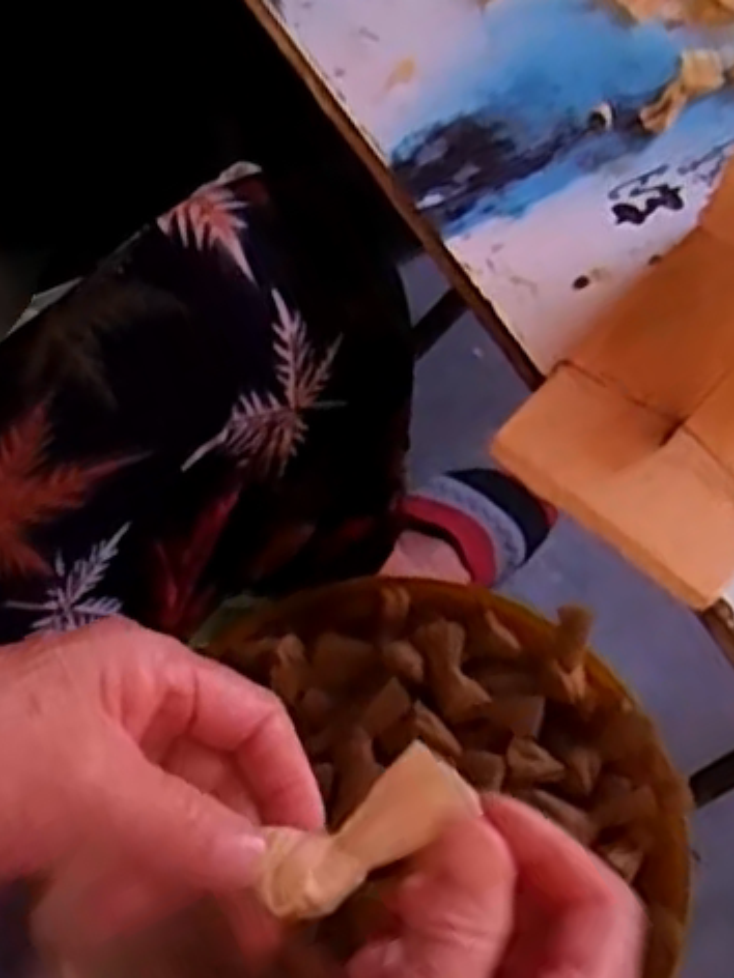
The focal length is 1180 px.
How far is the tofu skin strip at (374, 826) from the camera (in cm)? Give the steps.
Edge pixels: (261, 901), (454, 768)
Physical size ~ 6.1 cm
Size in pixels = sqrt((454 - 261)**2 + (901 - 768)**2) = 234 px
Distance = focal length * physical size / size in pixels = 1180 * 6.1 / 234 = 30.8 cm
